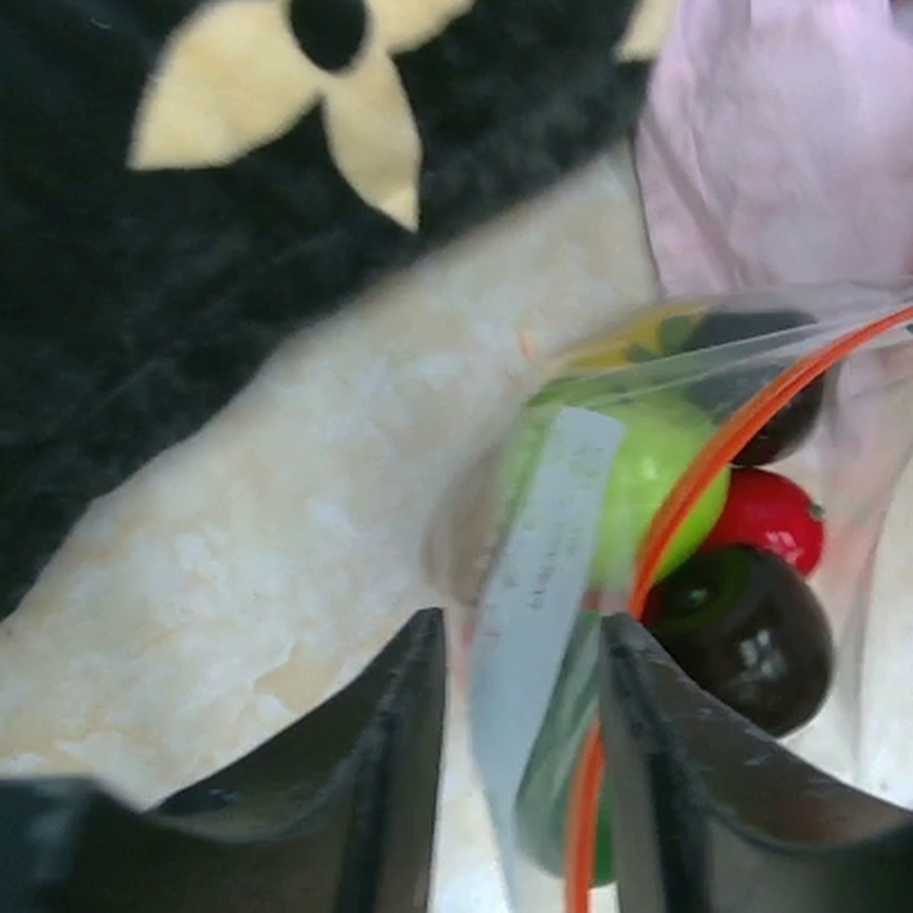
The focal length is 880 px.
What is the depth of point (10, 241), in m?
0.275
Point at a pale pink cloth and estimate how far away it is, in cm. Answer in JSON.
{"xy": [810, 147], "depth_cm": 39.3}
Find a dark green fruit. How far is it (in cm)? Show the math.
Pixel: (736, 615)
Edges: (688, 561), (818, 710)
Apparent size = √((818 − 688)² + (710 − 561)²) = 198 px
Physical size ≈ 6.3 cm
Depth = focal length × physical size ÷ apparent size = 880 × 6.3 ÷ 198 = 28.0 cm
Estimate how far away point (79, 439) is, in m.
0.343
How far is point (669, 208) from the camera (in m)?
0.442
